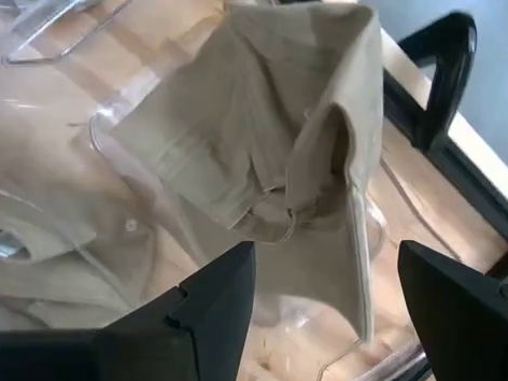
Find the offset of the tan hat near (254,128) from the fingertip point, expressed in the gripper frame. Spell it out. left: forty-two millimetres / up: thirteen millimetres / forward: one hundred forty-eight millimetres
